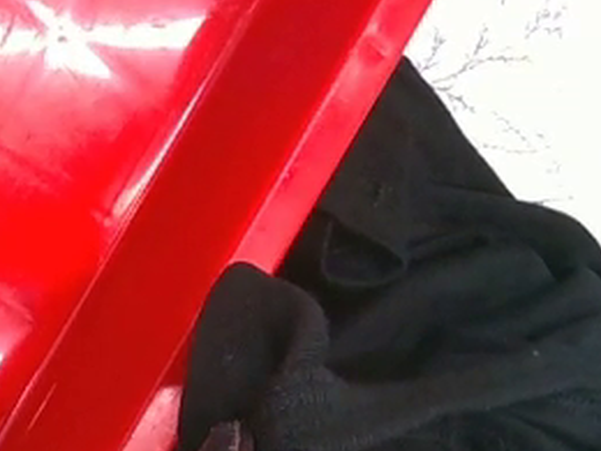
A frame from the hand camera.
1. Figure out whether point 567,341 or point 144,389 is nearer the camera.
point 144,389
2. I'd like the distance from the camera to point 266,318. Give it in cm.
17.4 cm
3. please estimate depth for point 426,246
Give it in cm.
31.0 cm
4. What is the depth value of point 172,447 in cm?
21.9 cm
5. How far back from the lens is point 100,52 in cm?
27.8 cm
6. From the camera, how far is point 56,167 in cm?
27.5 cm
